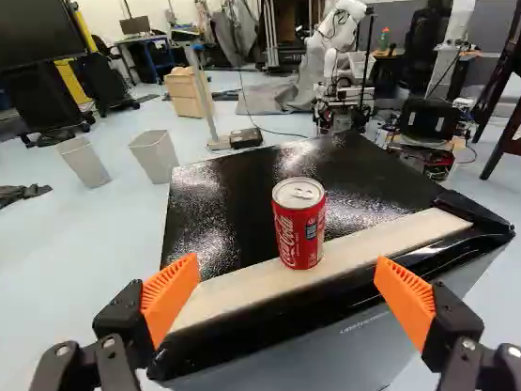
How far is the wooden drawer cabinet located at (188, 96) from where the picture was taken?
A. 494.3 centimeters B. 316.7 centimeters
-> B.
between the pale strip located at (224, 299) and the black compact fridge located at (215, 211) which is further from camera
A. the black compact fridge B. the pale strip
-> A.
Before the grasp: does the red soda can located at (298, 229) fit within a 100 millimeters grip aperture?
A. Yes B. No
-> A.
